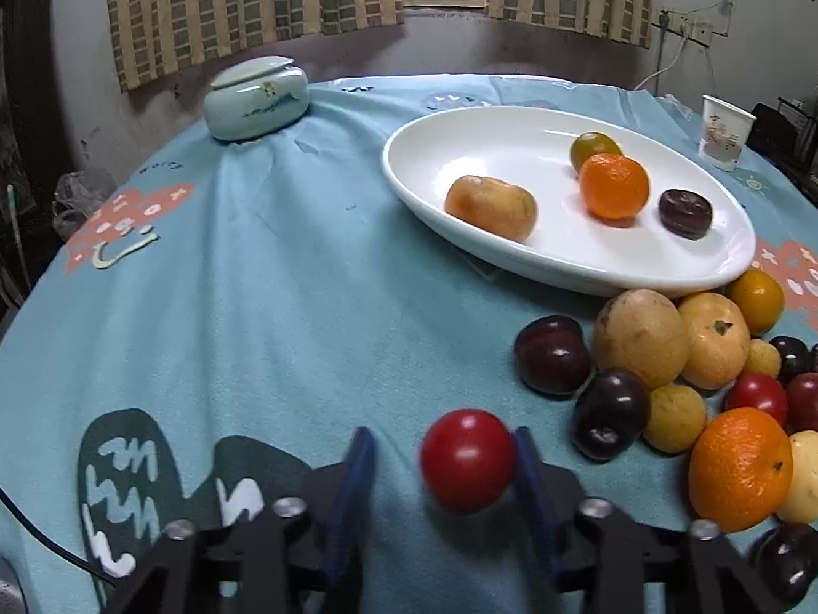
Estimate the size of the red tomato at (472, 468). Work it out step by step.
True size ≈ 2.9 cm
Edge pixels: (445, 414), (490, 504)
Size in the image = √((490 − 445)² + (504 − 414)²) = 101 px
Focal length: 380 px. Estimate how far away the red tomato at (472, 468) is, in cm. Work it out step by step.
Depth = focal length × true size / size in the image = 380 × 2.9 / 101 = 10.9 cm
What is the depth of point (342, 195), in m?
0.244
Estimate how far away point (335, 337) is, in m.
0.160
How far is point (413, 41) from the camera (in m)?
0.793
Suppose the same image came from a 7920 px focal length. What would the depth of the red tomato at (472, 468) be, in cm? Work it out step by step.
Depth = focal length × true size / size in the image = 7920 × 2.9 / 101 = 227.4 cm
